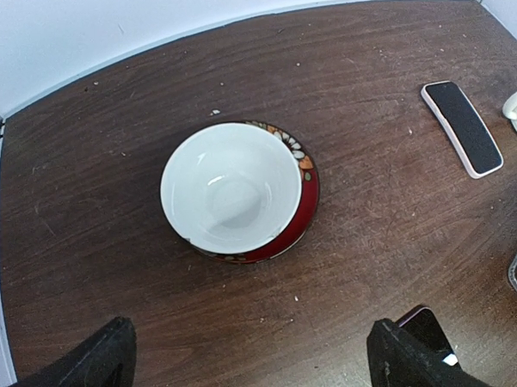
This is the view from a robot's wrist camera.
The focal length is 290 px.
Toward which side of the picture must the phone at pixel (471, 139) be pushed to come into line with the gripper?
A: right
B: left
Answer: B
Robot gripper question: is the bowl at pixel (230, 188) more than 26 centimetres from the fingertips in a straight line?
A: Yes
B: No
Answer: B
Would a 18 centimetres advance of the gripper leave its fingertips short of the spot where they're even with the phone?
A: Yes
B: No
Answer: A
